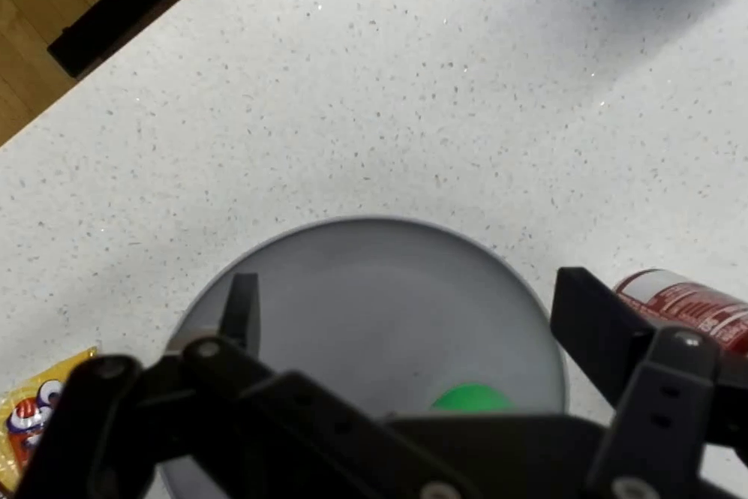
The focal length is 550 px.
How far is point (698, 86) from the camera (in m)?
0.331
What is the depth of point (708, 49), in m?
0.327
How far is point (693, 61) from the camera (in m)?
0.328
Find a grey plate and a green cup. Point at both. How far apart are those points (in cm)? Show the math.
Grey plate: pixel (359, 304), depth ≈ 34.4 cm
Green cup: pixel (473, 399), depth ≈ 35.6 cm
Gap across the image ≈ 9.9 cm
Depth gap = 35.6 - 34.4 = 1.2 cm
Distance = sqrt(gap across the image^2 + depth gap^2) = sqrt(9.9^2 + 1.2^2) = 10.0 cm
